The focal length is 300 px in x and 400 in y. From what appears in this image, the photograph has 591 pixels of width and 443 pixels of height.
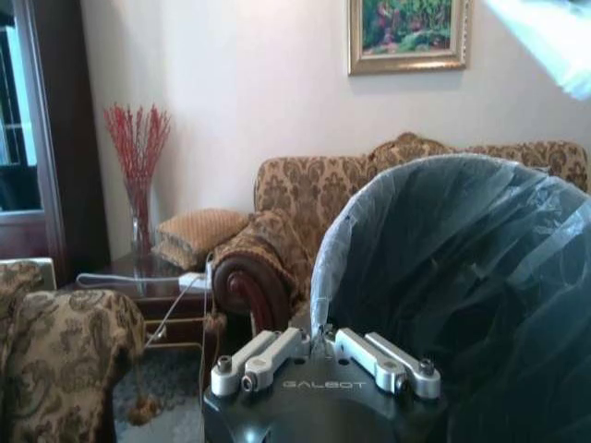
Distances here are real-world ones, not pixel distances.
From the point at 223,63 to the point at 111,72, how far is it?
0.81 m

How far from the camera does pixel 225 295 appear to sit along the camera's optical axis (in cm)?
131.9

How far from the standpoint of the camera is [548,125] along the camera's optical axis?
2125 mm

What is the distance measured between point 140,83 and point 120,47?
0.23m

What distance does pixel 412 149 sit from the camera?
1931 millimetres

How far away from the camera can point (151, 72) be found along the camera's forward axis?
2118 millimetres

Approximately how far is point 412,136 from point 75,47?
2292mm

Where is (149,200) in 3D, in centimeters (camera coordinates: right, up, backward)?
(-102.9, 11.5, -205.8)

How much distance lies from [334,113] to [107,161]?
5.472 ft

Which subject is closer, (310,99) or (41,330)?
(41,330)

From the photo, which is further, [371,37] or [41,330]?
[371,37]

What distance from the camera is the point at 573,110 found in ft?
6.90

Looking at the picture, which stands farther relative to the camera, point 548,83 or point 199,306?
point 548,83

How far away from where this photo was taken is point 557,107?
83.16 inches

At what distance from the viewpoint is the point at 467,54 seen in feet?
6.87

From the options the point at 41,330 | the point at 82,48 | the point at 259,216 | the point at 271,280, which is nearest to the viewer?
the point at 41,330

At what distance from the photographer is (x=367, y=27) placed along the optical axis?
2.07 metres

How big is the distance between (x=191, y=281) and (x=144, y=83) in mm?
1290

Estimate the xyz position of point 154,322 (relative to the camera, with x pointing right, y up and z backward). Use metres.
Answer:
(-0.675, -0.350, -1.400)

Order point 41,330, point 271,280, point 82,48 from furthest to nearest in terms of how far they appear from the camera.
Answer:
1. point 82,48
2. point 271,280
3. point 41,330

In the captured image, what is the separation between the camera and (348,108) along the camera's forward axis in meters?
2.13

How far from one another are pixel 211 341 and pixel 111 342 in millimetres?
590

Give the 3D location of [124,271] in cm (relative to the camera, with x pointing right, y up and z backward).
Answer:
(-101.0, -21.2, -172.8)
